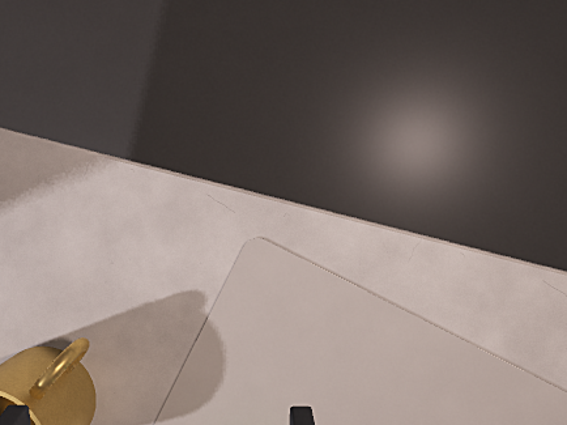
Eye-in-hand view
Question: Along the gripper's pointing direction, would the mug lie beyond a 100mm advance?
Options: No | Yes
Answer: Yes

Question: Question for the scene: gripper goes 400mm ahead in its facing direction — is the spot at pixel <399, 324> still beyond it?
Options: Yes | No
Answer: No

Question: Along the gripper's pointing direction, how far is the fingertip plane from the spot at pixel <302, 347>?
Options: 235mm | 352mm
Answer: 235mm

